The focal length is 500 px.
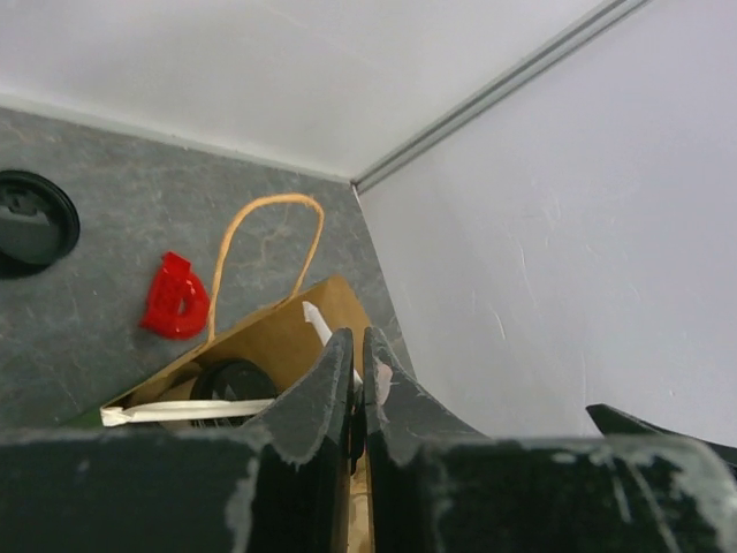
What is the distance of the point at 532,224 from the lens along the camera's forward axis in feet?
2.631

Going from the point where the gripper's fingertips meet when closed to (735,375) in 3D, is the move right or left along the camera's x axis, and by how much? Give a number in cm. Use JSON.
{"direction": "right", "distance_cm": 47.0}

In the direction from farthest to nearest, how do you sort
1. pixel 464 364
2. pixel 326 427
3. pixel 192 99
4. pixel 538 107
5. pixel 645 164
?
pixel 464 364, pixel 538 107, pixel 645 164, pixel 192 99, pixel 326 427

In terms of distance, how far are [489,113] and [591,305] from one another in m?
0.363

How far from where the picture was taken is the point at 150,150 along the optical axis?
0.652 m

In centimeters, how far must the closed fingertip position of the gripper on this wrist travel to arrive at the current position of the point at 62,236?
45.1

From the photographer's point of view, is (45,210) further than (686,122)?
No

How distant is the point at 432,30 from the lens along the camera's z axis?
0.675 metres

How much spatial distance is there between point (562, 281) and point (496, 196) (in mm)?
180

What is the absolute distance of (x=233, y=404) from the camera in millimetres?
384

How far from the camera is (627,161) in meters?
0.717

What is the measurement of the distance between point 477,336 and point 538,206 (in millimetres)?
238

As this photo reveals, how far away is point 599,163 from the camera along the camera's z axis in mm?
741

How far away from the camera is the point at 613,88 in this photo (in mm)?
732

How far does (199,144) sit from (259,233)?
15.4 cm

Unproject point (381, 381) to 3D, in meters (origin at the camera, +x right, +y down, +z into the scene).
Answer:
(0.003, 0.021, 0.101)

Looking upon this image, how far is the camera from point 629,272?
712 millimetres

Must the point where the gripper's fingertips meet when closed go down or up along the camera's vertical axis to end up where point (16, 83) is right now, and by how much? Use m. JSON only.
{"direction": "up", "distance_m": 0.232}

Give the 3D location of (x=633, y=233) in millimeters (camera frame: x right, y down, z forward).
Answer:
(378, -61, 709)

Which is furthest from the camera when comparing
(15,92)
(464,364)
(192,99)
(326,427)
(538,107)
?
(464,364)

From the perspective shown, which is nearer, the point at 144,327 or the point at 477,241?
the point at 144,327

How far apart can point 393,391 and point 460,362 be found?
0.806m

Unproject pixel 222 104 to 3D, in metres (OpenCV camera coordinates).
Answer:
(-0.200, -0.237, 0.682)

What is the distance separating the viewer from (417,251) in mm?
937

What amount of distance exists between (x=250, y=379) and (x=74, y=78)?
0.409 meters

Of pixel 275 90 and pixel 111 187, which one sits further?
pixel 275 90

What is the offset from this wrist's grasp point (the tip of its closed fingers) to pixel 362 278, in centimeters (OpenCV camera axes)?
(-0.8, -1.6, 73.5)
